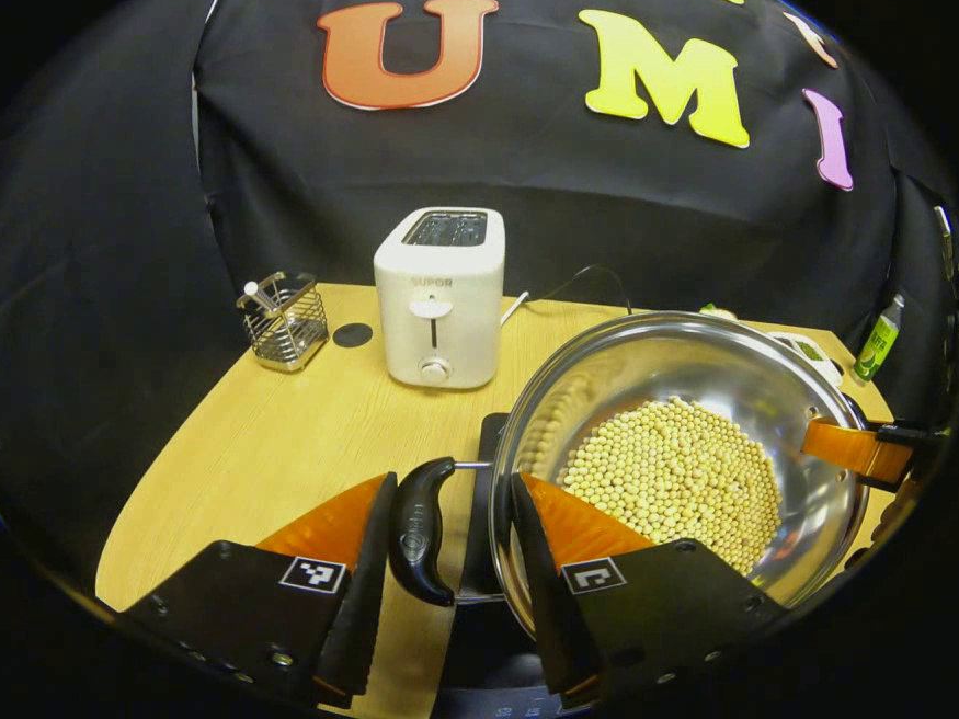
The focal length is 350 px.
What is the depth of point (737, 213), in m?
0.498
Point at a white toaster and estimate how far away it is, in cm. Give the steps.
Position in the image: (438, 292)
Opposite edges: (378, 299), (503, 299)
Apparent span = 503 - 378 = 125 px
Actual span ≈ 11.3 cm
Distance = focal length × actual span / apparent span = 350 × 11.3 / 125 = 31.6 cm
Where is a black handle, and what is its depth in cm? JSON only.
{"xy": [420, 531], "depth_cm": 9.9}
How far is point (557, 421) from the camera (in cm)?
19.8
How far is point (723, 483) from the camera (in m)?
0.169
